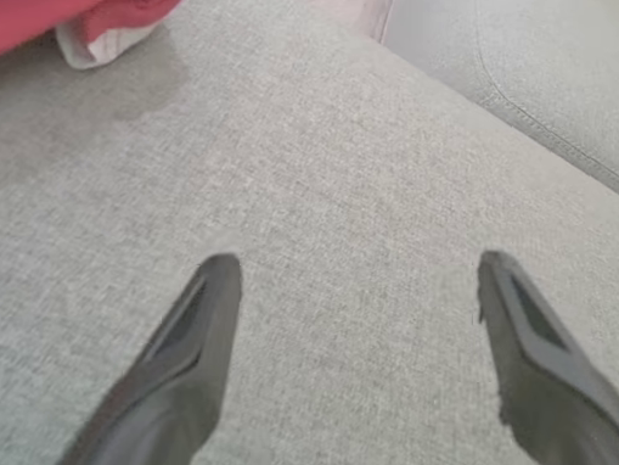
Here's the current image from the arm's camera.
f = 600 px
Tell me how far into the scene the spot at pixel 55,122 sits, measured from the camera.
a: 4.5 in b: 7.4 in
b
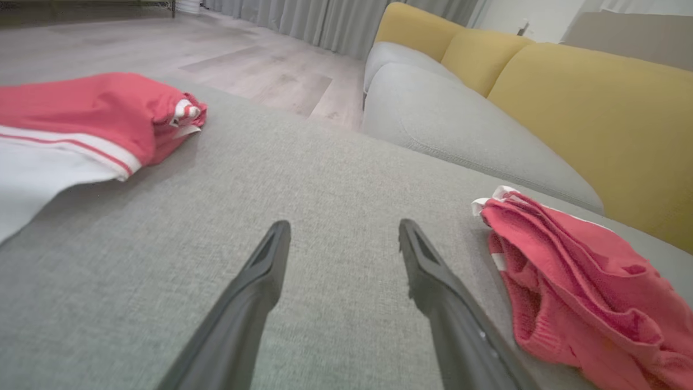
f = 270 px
Tell me how far into the scene the spot at pixel 347,167 sits, measured from the camera.
a: 18.3 in b: 11.0 in
b
